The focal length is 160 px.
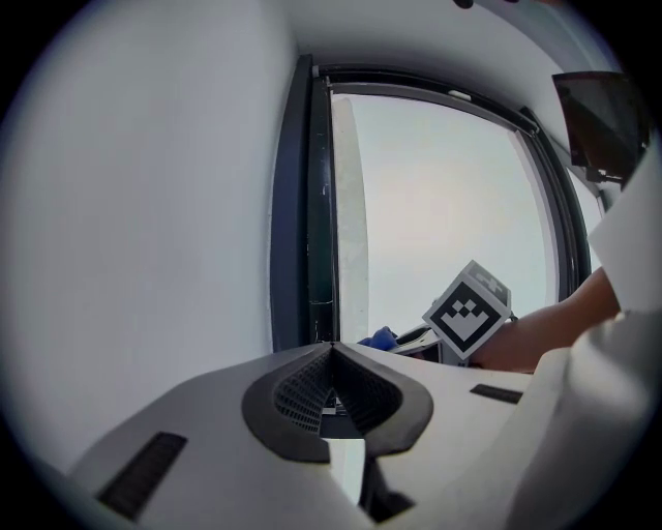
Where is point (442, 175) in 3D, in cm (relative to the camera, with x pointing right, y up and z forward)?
(27.2, 22.3, 30.6)

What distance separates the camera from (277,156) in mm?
199

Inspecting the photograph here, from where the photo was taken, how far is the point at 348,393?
0.083 m

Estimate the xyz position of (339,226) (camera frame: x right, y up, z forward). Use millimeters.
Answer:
(16, 82, 314)

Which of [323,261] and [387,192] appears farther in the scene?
[387,192]

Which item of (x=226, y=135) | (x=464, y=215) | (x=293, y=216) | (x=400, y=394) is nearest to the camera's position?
(x=400, y=394)

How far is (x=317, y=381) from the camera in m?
0.083

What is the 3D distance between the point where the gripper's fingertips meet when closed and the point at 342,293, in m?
0.196

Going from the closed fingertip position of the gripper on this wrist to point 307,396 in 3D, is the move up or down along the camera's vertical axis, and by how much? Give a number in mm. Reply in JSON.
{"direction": "down", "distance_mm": 21}

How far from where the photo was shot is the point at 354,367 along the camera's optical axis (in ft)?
0.261

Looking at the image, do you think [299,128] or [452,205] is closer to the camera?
[299,128]

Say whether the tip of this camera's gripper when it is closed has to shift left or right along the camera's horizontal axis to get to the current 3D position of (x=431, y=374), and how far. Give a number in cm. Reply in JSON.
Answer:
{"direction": "right", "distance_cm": 3.9}

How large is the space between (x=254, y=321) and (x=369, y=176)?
35.1 cm

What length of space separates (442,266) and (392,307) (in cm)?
14.2

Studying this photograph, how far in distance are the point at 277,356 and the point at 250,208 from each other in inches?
5.90

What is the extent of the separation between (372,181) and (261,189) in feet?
0.809

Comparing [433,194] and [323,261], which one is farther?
[433,194]

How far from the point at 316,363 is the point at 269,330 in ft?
0.399

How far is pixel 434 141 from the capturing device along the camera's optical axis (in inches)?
12.29

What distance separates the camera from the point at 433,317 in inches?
5.56

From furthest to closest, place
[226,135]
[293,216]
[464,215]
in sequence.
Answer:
[464,215], [293,216], [226,135]

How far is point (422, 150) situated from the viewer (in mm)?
313

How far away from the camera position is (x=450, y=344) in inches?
4.92

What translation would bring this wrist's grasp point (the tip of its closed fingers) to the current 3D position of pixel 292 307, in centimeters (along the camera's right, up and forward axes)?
(-5.5, 0.3, 6.9)

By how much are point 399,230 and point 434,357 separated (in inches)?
9.59

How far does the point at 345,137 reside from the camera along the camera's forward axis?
1.073ft

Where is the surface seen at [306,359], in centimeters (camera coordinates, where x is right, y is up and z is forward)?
(-1.4, -5.3, 8.0)
